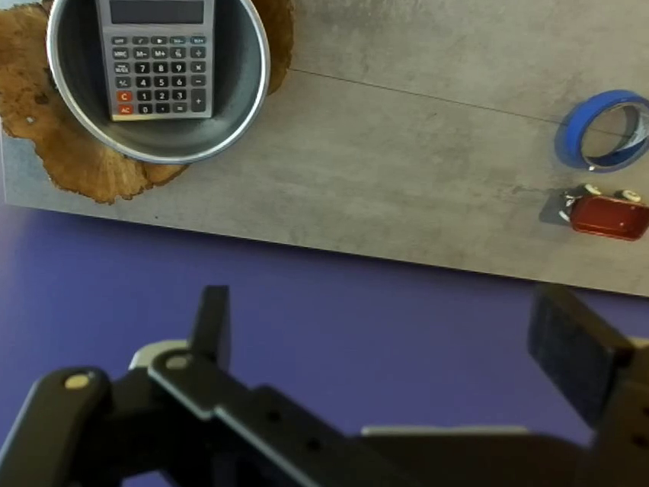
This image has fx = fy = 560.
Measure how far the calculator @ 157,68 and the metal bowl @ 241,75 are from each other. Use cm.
8.0
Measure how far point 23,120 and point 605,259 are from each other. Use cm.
75.7
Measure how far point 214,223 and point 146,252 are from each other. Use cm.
9.1
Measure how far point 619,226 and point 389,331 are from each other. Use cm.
33.3
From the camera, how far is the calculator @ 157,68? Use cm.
51.5
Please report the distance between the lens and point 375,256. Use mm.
760
